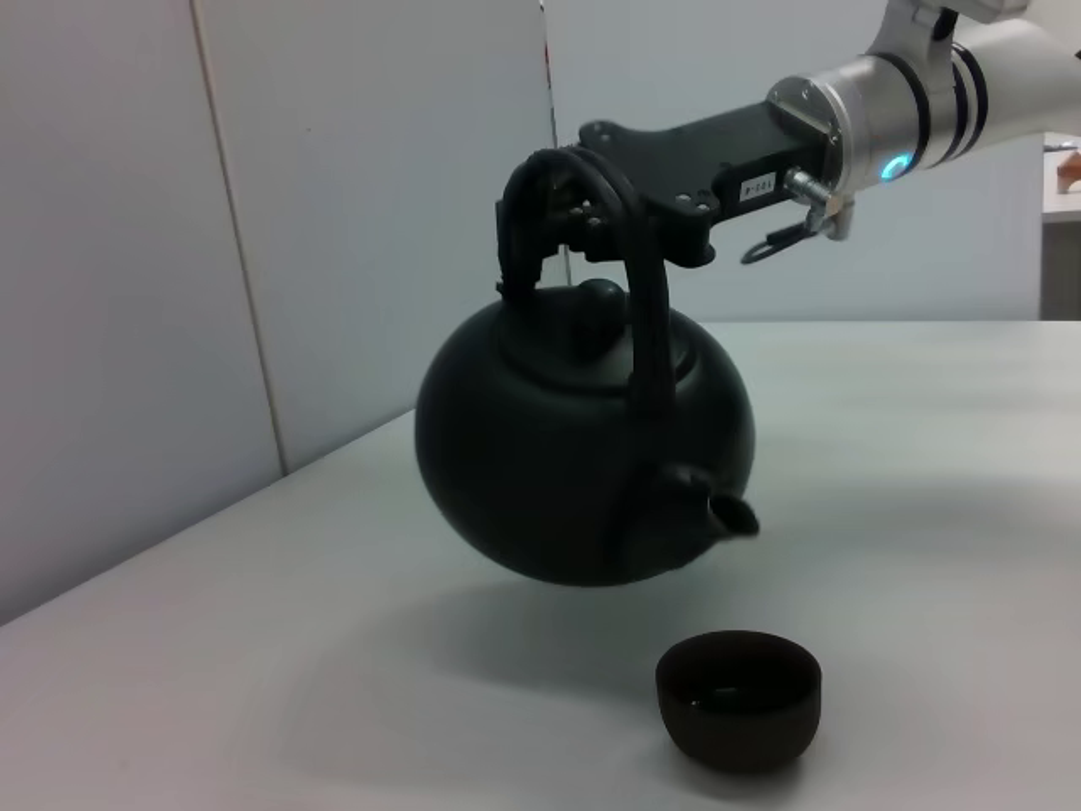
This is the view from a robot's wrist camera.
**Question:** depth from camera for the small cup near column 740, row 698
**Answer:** 34.6 cm

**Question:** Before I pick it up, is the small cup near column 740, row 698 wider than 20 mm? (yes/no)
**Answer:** yes

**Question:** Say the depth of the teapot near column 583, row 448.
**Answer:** 32.9 cm

